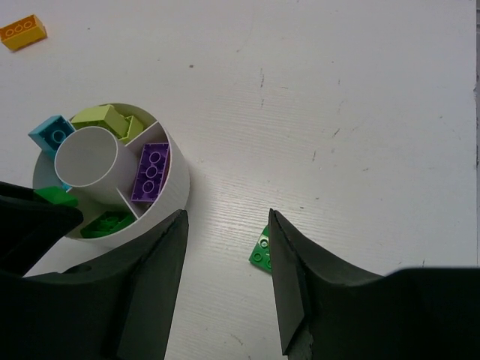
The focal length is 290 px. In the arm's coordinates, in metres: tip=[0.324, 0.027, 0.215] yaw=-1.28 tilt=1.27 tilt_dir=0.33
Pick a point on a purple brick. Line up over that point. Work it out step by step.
Purple brick: at (151, 174)
Where the gripper would land: (253, 262)
Offset right in the picture: about -0.102 m
Offset up in the picture: about 0.083 m
Picture right, in the arm's axes = (cos(yaw), sin(yaw)) = (cos(-1.28), sin(-1.28)) = (0.287, -0.958)
Picture up, in the arm's axes = (-sin(yaw), cos(yaw)) = (0.958, 0.287)
Move = offset right * picture right + offset up * picture up = -0.102 * (0.287, -0.958) + 0.083 * (0.958, 0.287) = (0.050, 0.122) m
New position = tip + move = (0.324, 0.027) + (0.050, 0.122) = (0.374, 0.149) m
Distance to move = sqrt(0.050^2 + 0.122^2) = 0.132 m
Lined up to begin with (within 0.02 m)? 0.132 >= 0.02, so no
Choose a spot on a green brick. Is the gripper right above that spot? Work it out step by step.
Green brick: at (55, 195)
Where the gripper would land: (253, 262)
Offset right in the picture: about -0.174 m
Offset up in the picture: about 0.049 m
Picture right, in the arm's axes = (cos(yaw), sin(yaw)) = (cos(-1.28), sin(-1.28)) = (0.287, -0.958)
Picture up, in the arm's axes = (-sin(yaw), cos(yaw)) = (0.958, 0.287)
Move = offset right * picture right + offset up * picture up = -0.174 * (0.287, -0.958) + 0.049 * (0.958, 0.287) = (-0.003, 0.181) m
New position = tip + move = (0.324, 0.027) + (-0.003, 0.181) = (0.321, 0.208) m
Distance to move = sqrt((-0.003)^2 + 0.181^2) = 0.181 m
Lined up (within 0.02 m)? 0.181 >= 0.02, so no
